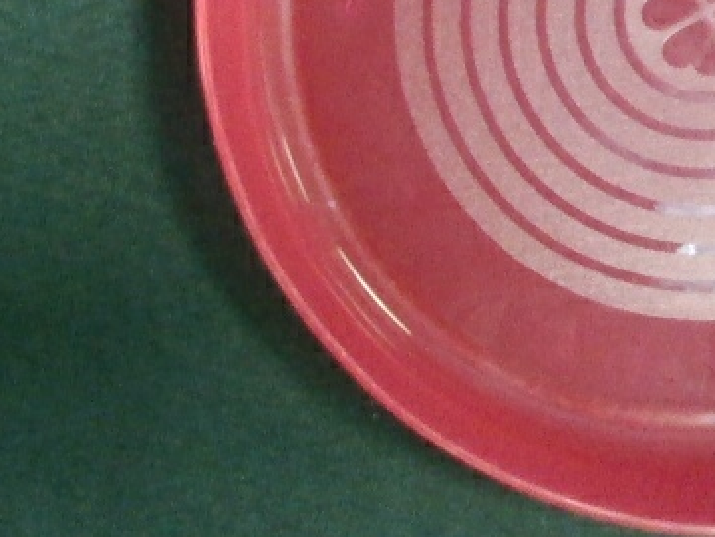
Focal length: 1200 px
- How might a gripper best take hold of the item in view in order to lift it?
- Grasp it by the raised rim
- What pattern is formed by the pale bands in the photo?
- Concentric rings
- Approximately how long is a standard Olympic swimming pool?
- A standard Olympic swimming pool is 50 metres long.
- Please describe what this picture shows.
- The picture shows part of a shiny red dish with a raised rim and a pale ringed design at its centre, resting on a dark green surface.
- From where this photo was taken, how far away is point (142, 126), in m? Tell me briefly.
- Around 0.23 m.
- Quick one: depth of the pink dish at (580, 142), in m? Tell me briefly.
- That's 0.22 m.
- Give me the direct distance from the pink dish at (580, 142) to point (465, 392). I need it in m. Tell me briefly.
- The distance is about 0.05 m.
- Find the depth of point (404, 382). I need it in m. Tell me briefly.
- Close to 0.21 m.
